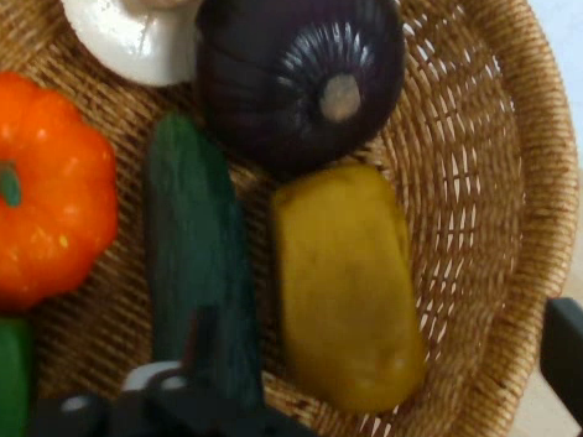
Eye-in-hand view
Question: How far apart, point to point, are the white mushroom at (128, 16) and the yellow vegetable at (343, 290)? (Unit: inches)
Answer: 5.3

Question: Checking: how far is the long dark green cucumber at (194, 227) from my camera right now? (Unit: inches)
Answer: 10.6

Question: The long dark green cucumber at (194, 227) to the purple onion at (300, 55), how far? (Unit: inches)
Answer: 2.8

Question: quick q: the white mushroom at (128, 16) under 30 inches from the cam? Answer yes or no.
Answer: yes

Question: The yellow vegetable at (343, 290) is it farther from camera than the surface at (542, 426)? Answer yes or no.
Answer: no

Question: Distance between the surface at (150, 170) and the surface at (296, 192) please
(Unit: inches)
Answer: 2.4

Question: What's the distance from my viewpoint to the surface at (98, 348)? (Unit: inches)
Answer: 11.7

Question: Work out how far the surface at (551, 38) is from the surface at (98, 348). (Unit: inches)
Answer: 10.6

